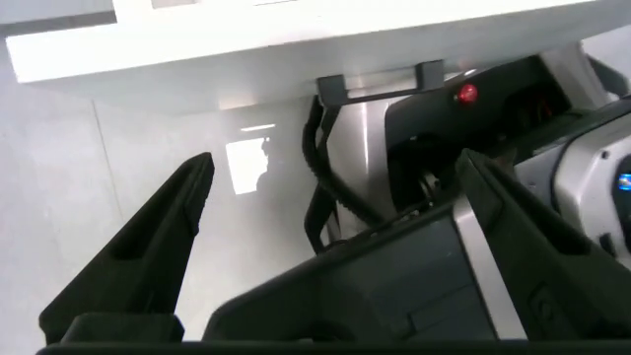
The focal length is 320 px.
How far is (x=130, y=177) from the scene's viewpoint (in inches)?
28.03

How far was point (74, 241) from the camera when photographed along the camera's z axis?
2.360 ft

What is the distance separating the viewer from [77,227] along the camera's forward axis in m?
0.72

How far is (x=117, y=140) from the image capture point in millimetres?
706

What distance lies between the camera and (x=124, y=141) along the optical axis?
70.6cm
